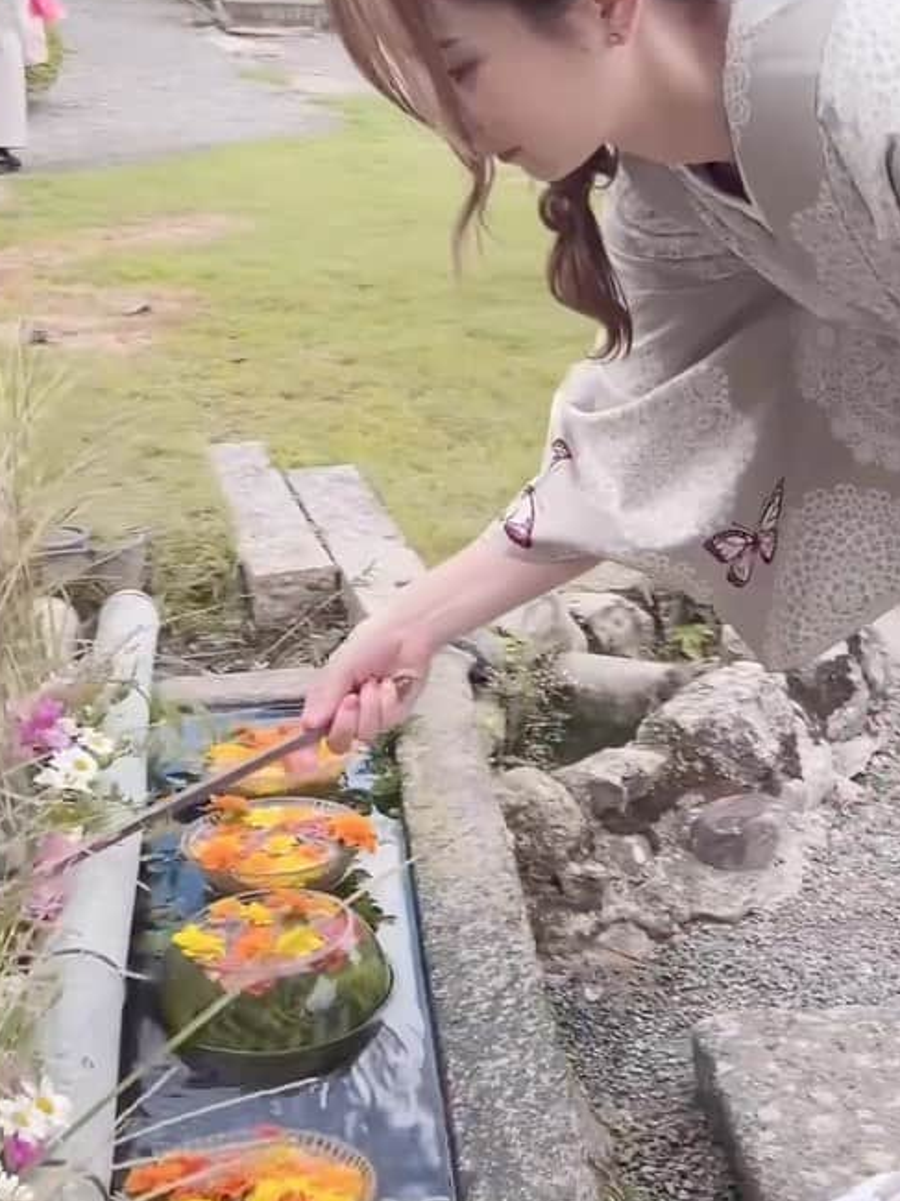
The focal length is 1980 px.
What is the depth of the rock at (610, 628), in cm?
341.6
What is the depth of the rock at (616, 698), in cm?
321.5
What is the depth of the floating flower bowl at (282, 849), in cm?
224.2
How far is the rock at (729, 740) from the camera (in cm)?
305.1
